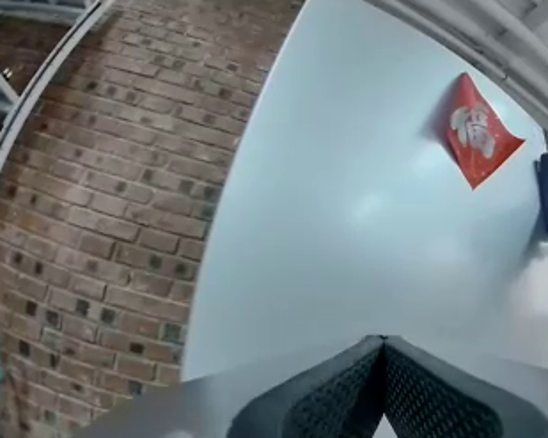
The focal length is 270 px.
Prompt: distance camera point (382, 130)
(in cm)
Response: 25.6

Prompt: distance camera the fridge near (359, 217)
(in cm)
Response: 23.2

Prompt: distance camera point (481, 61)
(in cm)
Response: 105.2

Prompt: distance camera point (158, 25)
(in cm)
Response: 97.3

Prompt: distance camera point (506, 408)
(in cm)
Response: 4.2

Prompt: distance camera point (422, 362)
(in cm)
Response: 7.6

